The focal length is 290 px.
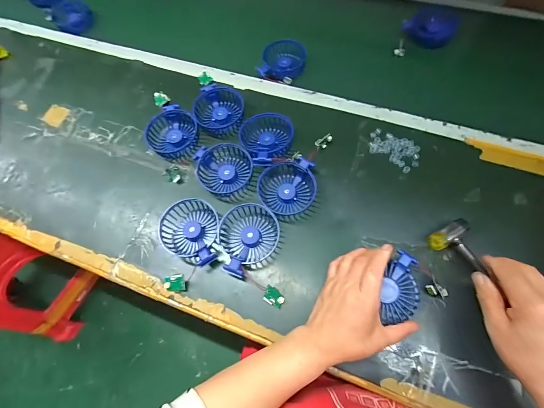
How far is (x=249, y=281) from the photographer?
1.386 feet

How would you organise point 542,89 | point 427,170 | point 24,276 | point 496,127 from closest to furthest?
point 427,170 < point 542,89 < point 496,127 < point 24,276

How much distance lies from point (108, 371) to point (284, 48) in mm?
1161

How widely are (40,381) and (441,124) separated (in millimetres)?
1432

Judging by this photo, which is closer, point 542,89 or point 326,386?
point 326,386

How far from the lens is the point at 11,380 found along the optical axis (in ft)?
3.294

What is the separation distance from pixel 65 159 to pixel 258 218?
37.1cm

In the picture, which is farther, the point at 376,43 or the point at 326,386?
the point at 376,43

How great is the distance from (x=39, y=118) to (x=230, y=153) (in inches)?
15.44

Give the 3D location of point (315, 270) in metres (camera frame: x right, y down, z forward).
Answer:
(0.067, 0.104, 0.446)

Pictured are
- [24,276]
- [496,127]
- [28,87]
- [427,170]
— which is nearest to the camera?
[427,170]

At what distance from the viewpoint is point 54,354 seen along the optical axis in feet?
3.356

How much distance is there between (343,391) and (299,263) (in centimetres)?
17.5

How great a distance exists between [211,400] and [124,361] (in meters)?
0.915

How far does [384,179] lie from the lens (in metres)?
0.457

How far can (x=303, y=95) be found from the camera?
0.537 metres

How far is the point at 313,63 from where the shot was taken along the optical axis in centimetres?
109.2

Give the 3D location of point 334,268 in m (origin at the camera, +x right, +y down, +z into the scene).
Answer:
(0.085, 0.088, 0.387)

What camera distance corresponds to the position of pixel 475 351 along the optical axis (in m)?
0.373

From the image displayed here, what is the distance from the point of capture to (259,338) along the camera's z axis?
0.390 m

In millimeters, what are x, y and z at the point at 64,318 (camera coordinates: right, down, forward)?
(-694, 383, 955)

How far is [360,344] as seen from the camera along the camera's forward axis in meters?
0.331

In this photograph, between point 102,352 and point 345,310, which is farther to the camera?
point 102,352
